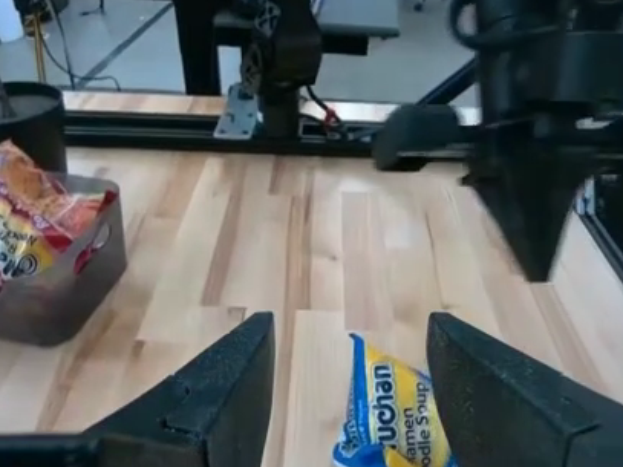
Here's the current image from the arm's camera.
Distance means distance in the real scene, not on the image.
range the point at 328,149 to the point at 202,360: 598 mm
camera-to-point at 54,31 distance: 3505 mm
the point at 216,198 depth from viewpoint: 580 mm
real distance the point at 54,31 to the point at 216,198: 3662 mm
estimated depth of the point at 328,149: 661 mm
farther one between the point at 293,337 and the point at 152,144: The point at 152,144
